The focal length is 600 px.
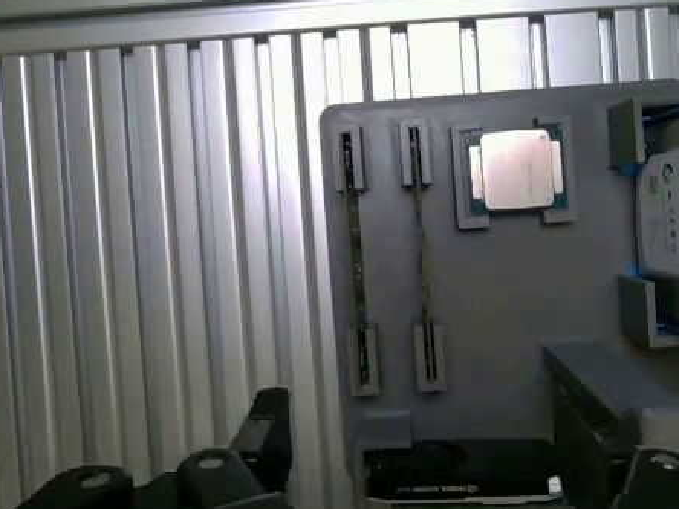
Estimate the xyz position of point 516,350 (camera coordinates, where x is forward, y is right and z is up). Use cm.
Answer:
(33.5, 9.9, -5.4)

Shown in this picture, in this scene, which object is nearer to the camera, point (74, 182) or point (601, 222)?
point (601, 222)

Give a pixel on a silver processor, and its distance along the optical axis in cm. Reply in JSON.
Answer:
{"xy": [516, 173], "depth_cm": 31.6}

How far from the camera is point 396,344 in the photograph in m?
0.340

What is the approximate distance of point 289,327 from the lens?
353 mm

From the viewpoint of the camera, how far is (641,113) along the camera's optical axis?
0.286m

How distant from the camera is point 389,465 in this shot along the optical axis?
29.2 cm

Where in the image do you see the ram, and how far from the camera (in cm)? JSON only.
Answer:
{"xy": [355, 257], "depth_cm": 33.8}

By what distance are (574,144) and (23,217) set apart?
0.322 m

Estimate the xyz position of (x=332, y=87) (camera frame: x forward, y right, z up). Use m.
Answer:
(0.342, -0.004, 0.096)

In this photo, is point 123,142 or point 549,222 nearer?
point 549,222

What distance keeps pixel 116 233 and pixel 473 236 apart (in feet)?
0.677

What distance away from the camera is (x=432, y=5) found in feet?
1.096

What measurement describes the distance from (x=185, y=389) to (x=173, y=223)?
0.097m

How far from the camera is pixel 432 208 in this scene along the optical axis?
333mm

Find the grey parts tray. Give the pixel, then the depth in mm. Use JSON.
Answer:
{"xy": [497, 304], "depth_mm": 334}

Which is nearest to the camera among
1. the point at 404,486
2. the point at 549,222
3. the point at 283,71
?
the point at 404,486

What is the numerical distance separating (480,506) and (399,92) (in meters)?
0.219

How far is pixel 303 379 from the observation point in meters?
0.354

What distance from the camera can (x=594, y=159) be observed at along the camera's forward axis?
0.324 meters
